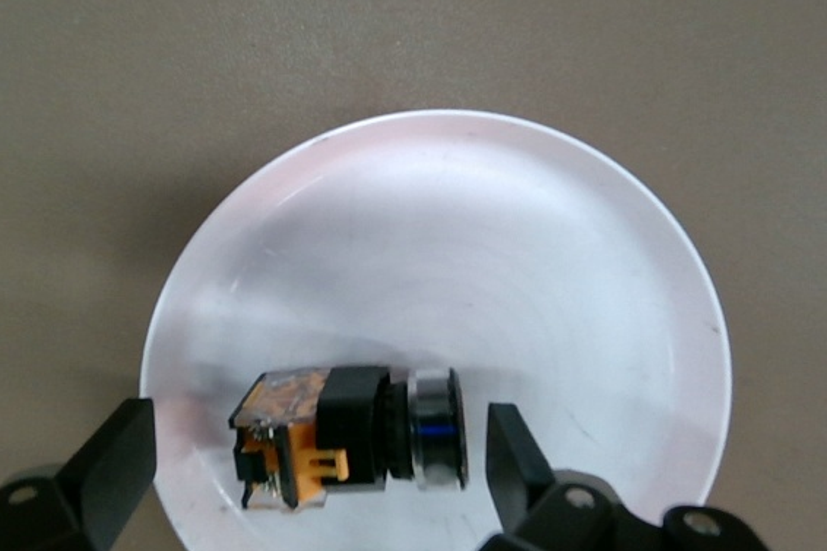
Question: How far ahead, along the approach direction, is the pink plate @ 507,237 from the gripper fingers? Roughly is fine.
Answer: Around 27 millimetres to go.

Question: Using the camera on the wrist, should the hand be nudged up or down to point right at the pink plate @ 507,237?
Answer: Go up to aim at the pink plate @ 507,237.

Question: Aligning with the small black-and-orange switch @ 345,433. Lateral correction? Vertical correction? Roughly is fine.
Answer: Needs 6 millimetres right and 3 millimetres down to point at the small black-and-orange switch @ 345,433.

Question: Estimate the left/right move needed to align the gripper with the pink plate @ 507,237. Roughly is fine.
Answer: It's 58 millimetres right.

